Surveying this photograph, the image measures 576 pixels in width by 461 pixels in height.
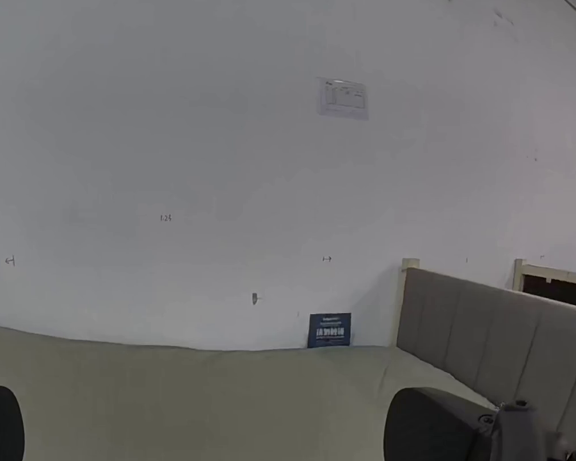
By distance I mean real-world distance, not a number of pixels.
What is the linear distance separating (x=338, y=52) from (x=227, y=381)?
1307 mm

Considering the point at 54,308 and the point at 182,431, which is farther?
the point at 54,308

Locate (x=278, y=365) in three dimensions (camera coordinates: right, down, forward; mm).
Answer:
(-18, 433, 993)

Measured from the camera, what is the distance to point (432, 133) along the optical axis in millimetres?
1383

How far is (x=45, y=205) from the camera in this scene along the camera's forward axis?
962mm

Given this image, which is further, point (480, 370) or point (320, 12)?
point (320, 12)

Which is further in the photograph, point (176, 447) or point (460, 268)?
point (460, 268)

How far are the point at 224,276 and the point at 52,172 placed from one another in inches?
29.94

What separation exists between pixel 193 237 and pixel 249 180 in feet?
0.946

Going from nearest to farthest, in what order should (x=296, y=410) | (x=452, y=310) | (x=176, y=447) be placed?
(x=176, y=447) → (x=296, y=410) → (x=452, y=310)

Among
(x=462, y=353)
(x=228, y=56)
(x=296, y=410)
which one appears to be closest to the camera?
(x=296, y=410)

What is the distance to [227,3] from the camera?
112.2cm

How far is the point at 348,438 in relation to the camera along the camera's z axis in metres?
0.617

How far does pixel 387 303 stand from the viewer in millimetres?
1326

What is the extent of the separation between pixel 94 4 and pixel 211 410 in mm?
1534

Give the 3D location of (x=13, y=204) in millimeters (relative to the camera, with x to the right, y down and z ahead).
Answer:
(-1031, -105, 923)

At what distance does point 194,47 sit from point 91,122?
1.623ft

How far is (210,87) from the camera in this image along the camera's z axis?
1.117m

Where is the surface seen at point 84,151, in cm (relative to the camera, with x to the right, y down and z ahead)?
(-72.7, -29.9, 99.8)

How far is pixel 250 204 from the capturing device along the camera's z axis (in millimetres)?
1168

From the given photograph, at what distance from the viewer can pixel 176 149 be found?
42.96 inches

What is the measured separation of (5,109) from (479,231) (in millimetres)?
2193

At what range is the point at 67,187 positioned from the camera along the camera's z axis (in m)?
0.985
